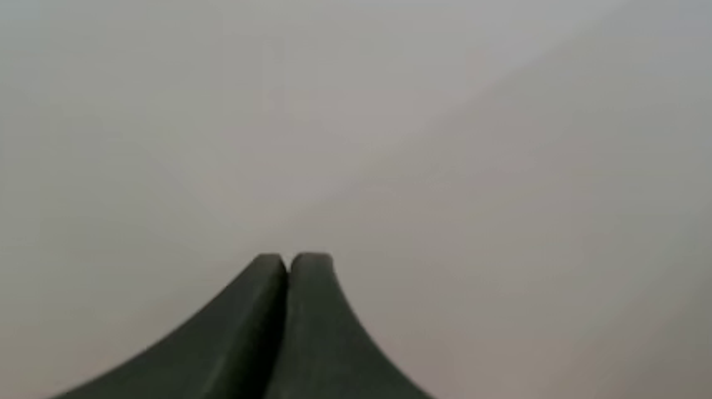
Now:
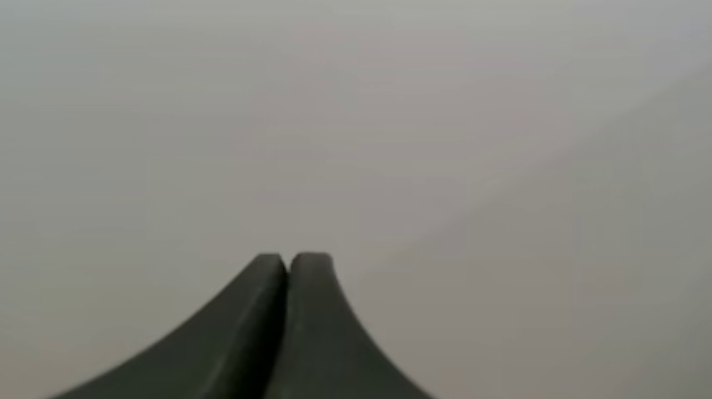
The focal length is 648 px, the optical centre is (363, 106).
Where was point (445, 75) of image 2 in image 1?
out of view
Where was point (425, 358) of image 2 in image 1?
[410, 274]
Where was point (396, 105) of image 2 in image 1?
out of view
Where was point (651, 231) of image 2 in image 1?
[679, 122]
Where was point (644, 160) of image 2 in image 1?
[677, 37]
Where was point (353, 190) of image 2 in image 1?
[311, 94]
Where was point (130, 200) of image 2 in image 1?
[33, 123]
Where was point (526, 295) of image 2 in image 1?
[527, 201]
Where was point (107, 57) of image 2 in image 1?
out of view
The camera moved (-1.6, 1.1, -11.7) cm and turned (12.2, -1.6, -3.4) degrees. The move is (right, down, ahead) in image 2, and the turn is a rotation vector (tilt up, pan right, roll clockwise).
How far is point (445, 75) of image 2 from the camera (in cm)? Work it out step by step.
In image 1: out of view, so can't triangulate
Depth ~ 49.4 cm
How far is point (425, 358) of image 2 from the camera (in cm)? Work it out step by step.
In image 1: (410, 274)
Lens distortion: small
Without the rotation = (410, 274) rotated by (-12.2, 1.6, 3.4) degrees = (418, 436)
Shift in y = 436 - 358 = 78 px
Pixels from centre = 436 - 106 = 330 px
Depth = (focal length * move down - pixels from centre * move ahead) / shift = (648 * 1.1 - 330 * (-11.7)) / 78 = (712.8 - (-3861)) / 78 = 4573.8 / 78 = 58.6 cm
